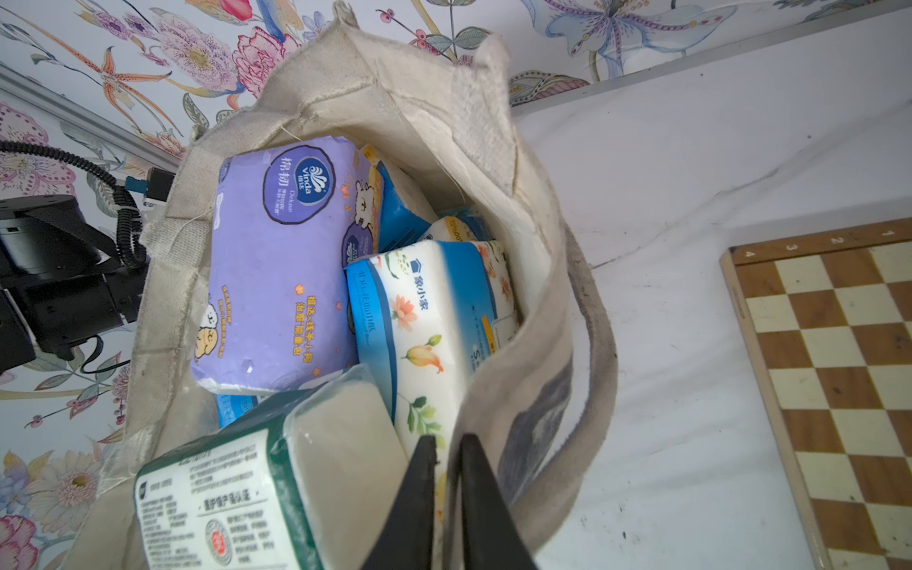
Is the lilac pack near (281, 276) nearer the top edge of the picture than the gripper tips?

yes

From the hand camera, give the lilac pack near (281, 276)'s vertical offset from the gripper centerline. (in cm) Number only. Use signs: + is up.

+1.2

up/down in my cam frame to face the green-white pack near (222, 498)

down

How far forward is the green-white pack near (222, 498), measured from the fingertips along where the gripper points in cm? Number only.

0.9

